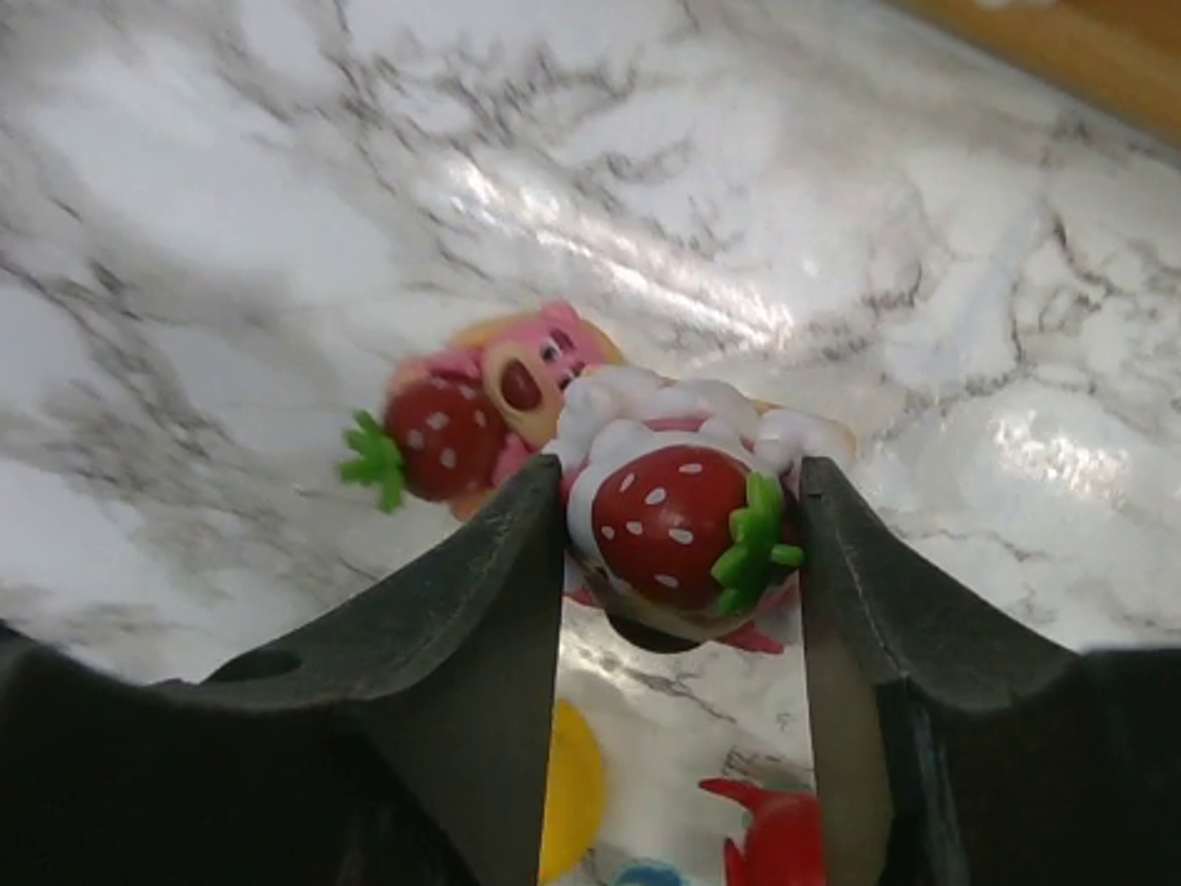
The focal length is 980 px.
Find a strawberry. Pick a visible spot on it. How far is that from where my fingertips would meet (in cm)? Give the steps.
Where the fingertips would meet: at (685, 484), depth ≈ 14.9 cm
Strawberry: at (433, 447), depth ≈ 22.7 cm
Forward = object depth − fingertip depth = 22.7 − 14.9 = 7.8 cm
Right of the fingertips ≈ -6.2 cm
Down from the fingertips ≈ 0.2 cm
Total distance = √(forward² + right² + down²) = √(7.8² + (-6.2)² + 0.2²) = 10.0 cm
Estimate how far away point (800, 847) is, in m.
0.222
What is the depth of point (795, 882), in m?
0.218
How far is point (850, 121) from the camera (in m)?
0.284
